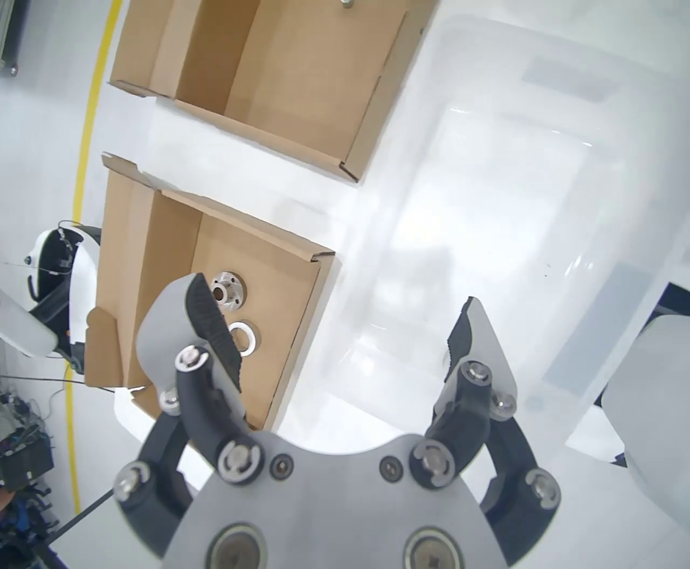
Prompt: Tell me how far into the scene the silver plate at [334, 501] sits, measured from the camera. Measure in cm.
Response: Approx. 5.3 cm.

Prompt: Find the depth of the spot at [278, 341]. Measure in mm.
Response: Approx. 350 mm.

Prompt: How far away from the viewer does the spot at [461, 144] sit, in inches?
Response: Approx. 9.9 in.

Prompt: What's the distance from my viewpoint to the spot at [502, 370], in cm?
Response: Approx. 8.4 cm.

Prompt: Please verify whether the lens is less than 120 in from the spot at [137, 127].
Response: Yes.

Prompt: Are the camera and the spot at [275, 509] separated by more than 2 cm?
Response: Yes.

